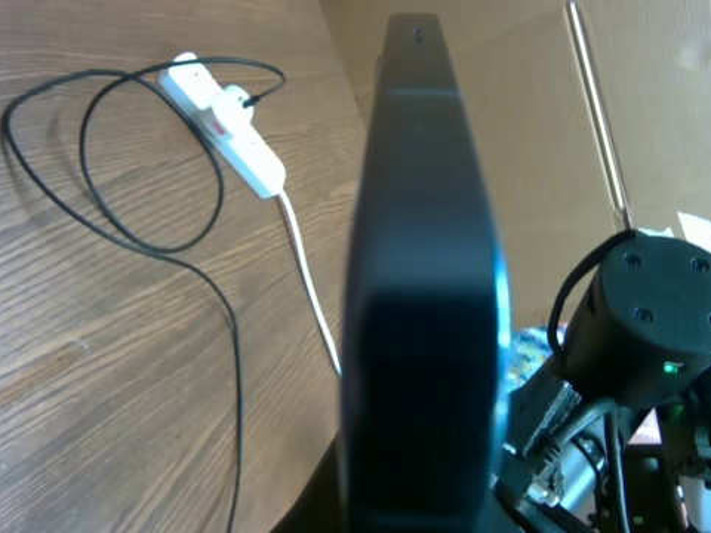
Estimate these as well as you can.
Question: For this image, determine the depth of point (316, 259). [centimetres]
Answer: Point (316, 259) sits about 76.6 centimetres away.

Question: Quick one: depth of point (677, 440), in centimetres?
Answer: Approximately 24.2 centimetres.

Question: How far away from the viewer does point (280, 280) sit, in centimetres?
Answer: 68.2 centimetres or so.

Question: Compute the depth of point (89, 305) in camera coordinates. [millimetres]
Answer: Roughly 450 millimetres.

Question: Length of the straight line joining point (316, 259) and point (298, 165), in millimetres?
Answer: About 158 millimetres, straight-line.

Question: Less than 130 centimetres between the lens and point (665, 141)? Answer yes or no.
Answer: Yes.

